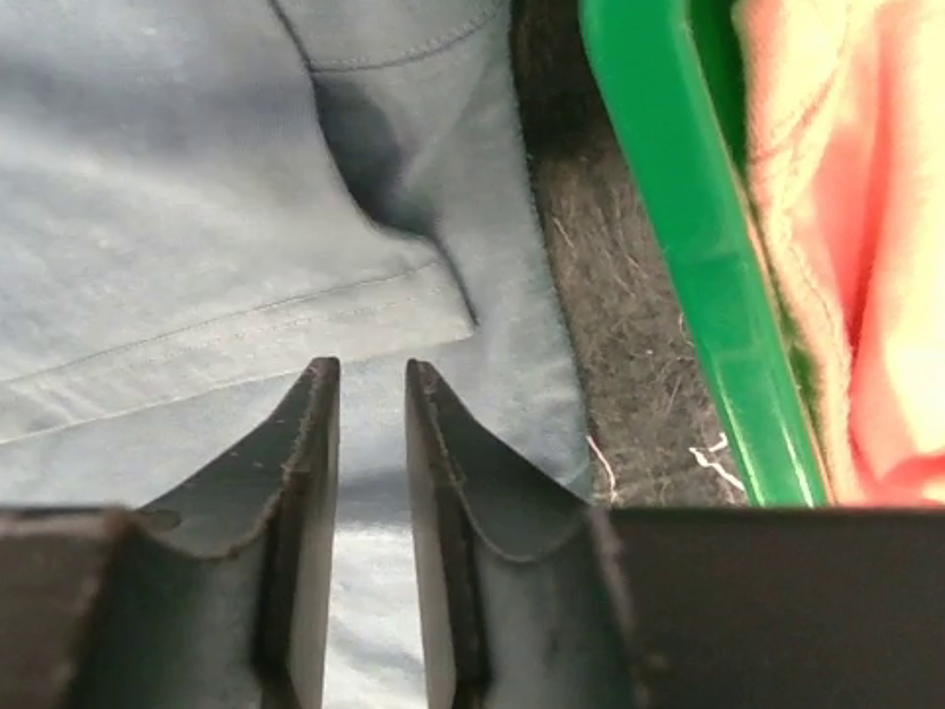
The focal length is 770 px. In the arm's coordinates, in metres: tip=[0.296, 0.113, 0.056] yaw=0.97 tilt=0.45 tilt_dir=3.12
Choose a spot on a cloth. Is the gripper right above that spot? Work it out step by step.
Cloth: pixel (871, 34)
Where the gripper would land: (418, 275)
Offset right in the image ~ 0.080 m
Offset up in the image ~ 0.061 m
Image right, in the arm's axes = (cos(yaw), sin(yaw)) = (cos(0.97), sin(0.97)) = (0.565, 0.825)
Image up, in the arm's axes = (-sin(yaw), cos(yaw)) = (-0.825, 0.565)
Move = offset right * image right + offset up * image up = 0.080 * (0.565, 0.825) + 0.061 * (-0.825, 0.565) = (-0.005, 0.100) m
Target = tip + move = (0.296, 0.113) + (-0.005, 0.100) = (0.291, 0.213) m
Length of the move = sqrt((-0.005)**2 + 0.100**2) = 0.100 m
Lined up (within 0.02 m)? 0.100 >= 0.02, so no
